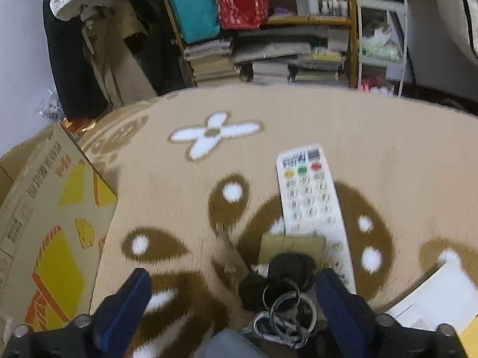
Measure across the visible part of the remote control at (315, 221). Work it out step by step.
True size ≈ 4.4 cm
Opposite edges: (283, 229), (342, 216)
Size in the image = √((342 - 283)² + (229 - 216)²) = 60 px
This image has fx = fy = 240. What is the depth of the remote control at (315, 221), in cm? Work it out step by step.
Depth = focal length · true size / size in the image = 240 · 4.4 / 60 = 17.6 cm
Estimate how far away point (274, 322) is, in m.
0.128
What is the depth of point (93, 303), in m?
0.172
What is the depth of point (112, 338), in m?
0.065
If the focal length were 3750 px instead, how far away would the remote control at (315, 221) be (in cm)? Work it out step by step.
Depth = focal length · true size / size in the image = 3750 · 4.4 / 60 = 275.0 cm
